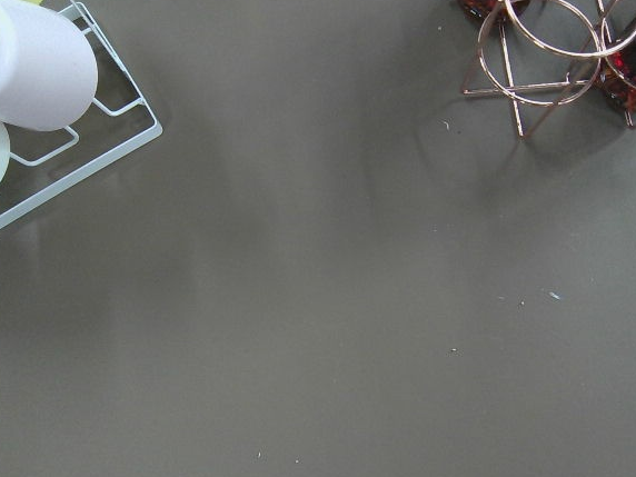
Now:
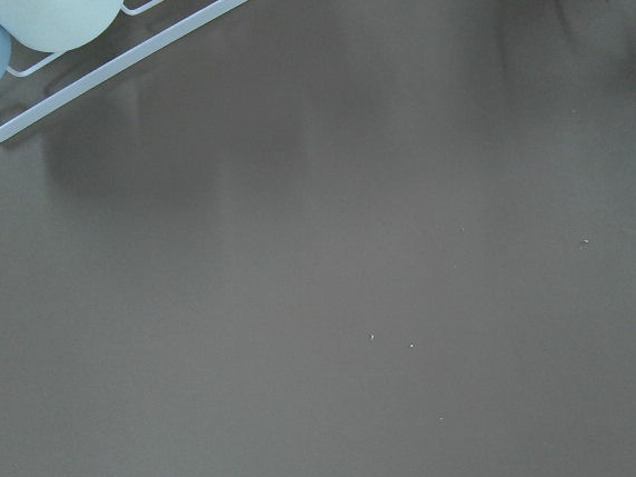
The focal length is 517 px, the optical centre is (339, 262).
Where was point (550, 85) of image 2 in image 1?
[413, 208]
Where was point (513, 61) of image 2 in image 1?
[379, 189]
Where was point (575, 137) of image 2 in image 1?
[438, 254]
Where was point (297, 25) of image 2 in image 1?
[185, 166]
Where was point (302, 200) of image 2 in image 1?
[192, 325]
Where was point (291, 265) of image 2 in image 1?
[182, 387]
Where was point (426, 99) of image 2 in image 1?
[303, 226]
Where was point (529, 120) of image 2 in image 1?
[396, 241]
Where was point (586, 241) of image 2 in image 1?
[454, 349]
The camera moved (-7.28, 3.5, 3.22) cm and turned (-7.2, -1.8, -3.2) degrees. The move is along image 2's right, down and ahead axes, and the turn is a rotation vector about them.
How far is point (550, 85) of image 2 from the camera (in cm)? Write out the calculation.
In image 1: (413, 208)
Lens distortion: small
Without the rotation = (413, 208) rotated by (7.2, 1.8, 3.2) degrees = (436, 146)
Shift in x = 436 - 550 = -114 px
Pixels from centre = 436 - 339 = 97 px
Depth = (focal length * move right - pixels from centre * move ahead) / shift = (517 * (-7.28) - 97 * 3.22) / (-114) = (-3763.76 - 312.34) / (-114) = -4076.1 / (-114) = 35.8 cm
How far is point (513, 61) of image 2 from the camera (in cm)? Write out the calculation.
In image 1: (379, 189)
Lens distortion: small
Without the rotation = (379, 189) rotated by (7.2, 1.8, 3.2) degrees = (403, 124)
Shift in x = 403 - 513 = -110 px
Pixels from centre = 403 - 339 = 64 px
Depth = (focal length * move right - pixels from centre * move ahead) / shift = (517 * (-7.28) - 64 * 3.22) / (-110) = (-3763.76 - 206.08) / (-110) = -3969.84 / (-110) = 36.1 cm
